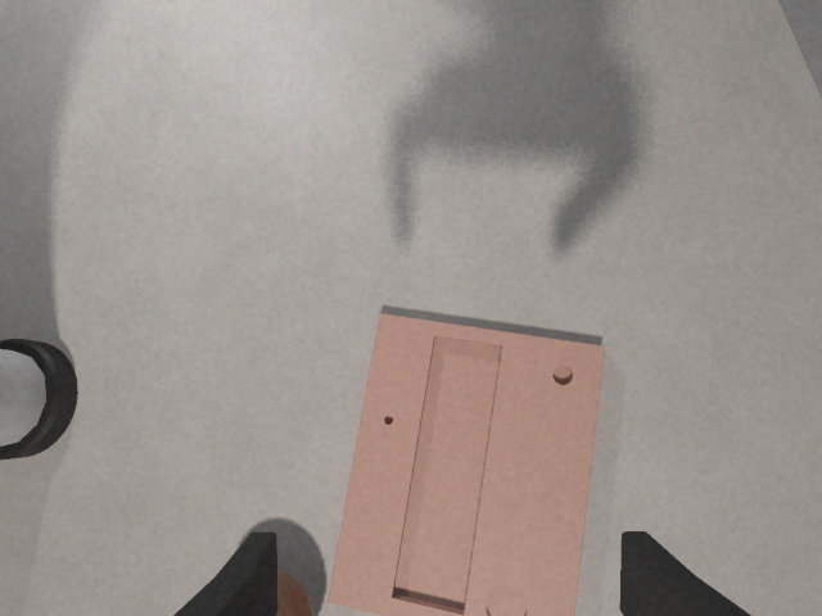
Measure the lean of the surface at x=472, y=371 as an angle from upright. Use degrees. 90°
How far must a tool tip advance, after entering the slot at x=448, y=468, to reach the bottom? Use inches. 0.3 inches
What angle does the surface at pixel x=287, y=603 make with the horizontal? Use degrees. 66°
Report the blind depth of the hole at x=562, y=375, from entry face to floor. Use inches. 0.3 inches
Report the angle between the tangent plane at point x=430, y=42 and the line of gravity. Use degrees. 90°
